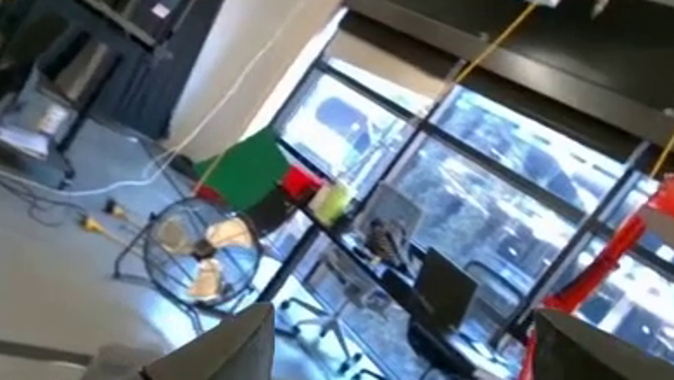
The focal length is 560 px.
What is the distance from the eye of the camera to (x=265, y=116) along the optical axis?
5098 millimetres

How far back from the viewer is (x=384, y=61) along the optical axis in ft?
15.544

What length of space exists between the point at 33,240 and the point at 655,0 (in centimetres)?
370.5

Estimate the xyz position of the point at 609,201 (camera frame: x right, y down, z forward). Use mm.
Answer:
(1667, 70, 3387)

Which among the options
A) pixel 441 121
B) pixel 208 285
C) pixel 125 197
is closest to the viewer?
pixel 208 285

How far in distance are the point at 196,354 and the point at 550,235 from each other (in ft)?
12.420

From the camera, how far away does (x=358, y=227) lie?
287.1cm

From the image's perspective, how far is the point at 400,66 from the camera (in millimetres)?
4626

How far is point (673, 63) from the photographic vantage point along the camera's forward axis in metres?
3.337

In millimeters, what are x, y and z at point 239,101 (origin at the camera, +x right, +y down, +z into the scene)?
(-847, -765, 4950)

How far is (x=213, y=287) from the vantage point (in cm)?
261.8

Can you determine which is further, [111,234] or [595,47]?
[595,47]

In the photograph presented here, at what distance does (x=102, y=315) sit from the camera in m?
2.201

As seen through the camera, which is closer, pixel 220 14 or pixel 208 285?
pixel 208 285

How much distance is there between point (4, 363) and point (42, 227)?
107.0 centimetres

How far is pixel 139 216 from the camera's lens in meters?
3.430

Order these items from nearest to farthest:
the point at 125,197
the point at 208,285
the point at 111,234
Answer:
the point at 208,285
the point at 111,234
the point at 125,197

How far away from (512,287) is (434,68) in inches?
72.24

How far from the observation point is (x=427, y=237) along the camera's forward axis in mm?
4061

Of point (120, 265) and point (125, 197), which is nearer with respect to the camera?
point (120, 265)

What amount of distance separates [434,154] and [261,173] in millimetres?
1309

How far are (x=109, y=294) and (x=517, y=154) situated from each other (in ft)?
9.141

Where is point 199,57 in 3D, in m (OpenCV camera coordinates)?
(-1.117, -1.067, 4.660)
